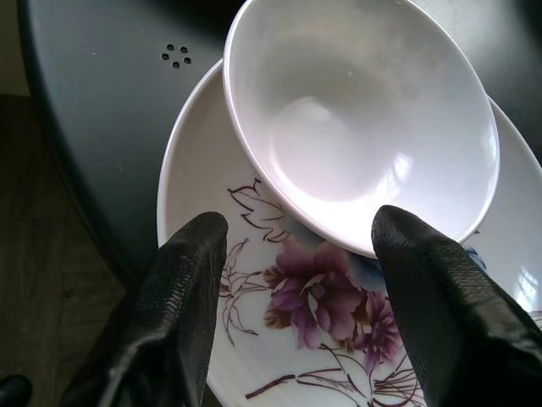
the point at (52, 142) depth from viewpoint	15 centimeters
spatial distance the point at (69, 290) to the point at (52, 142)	67 centimeters
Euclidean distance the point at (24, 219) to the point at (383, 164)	81 centimeters
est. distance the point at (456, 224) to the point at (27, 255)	81 centimeters
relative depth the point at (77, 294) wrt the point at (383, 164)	53 centimeters
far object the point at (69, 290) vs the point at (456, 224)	the point at (69, 290)
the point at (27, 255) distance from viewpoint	71 centimeters
